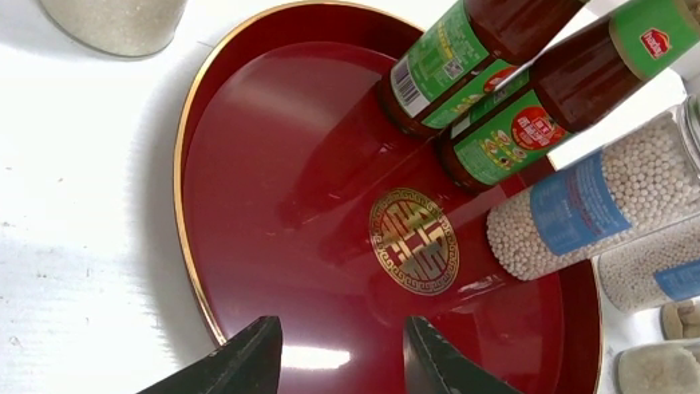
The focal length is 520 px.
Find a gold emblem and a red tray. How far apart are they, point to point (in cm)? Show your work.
Gold emblem: pixel (412, 236), depth ≈ 31.9 cm
Red tray: pixel (323, 219), depth ≈ 28.4 cm
Difference in the image plane ≈ 5.3 cm
Depth difference = 31.9 − 28.4 = 3.5 cm
Straight-line distance = √(difference in the image plane² + depth difference²) = √(5.3² + 3.5²) = 6.4 cm
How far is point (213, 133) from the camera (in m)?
0.262
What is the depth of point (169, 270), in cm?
23.0
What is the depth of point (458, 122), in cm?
33.8
